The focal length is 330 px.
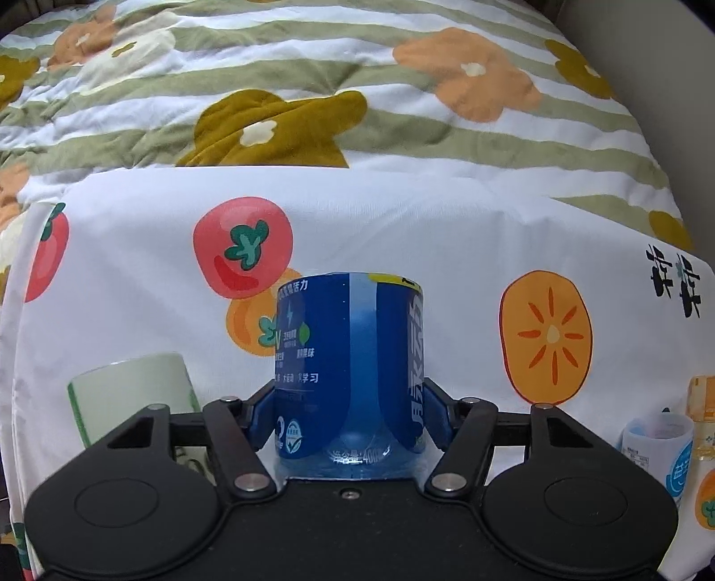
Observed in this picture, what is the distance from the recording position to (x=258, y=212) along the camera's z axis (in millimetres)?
185

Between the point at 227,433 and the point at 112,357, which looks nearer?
the point at 227,433

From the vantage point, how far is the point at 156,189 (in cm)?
18.9

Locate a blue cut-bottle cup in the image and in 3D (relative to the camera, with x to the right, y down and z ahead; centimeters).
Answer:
(348, 358), at (-0.1, 1.5, 10.8)

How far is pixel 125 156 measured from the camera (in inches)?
15.65

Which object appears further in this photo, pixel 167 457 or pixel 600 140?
pixel 600 140

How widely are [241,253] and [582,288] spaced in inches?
8.90

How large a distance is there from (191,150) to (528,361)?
0.487 meters

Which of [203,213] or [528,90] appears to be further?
[528,90]

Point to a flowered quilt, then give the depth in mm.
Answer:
(313,89), 429 mm

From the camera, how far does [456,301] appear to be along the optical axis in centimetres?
18.3

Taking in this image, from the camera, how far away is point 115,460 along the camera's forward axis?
58 mm

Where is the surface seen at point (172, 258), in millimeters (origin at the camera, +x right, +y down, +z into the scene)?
(-104, -31, 174)

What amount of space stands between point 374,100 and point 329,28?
9.14 inches

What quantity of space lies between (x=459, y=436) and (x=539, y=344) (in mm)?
137

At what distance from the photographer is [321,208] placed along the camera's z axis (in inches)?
7.42

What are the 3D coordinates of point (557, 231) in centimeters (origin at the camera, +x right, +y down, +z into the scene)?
(14.9, -5.7, 20.1)

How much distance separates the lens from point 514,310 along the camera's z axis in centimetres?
18.6

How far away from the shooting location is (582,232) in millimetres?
204

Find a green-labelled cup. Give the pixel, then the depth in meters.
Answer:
(133, 402), 0.104 meters
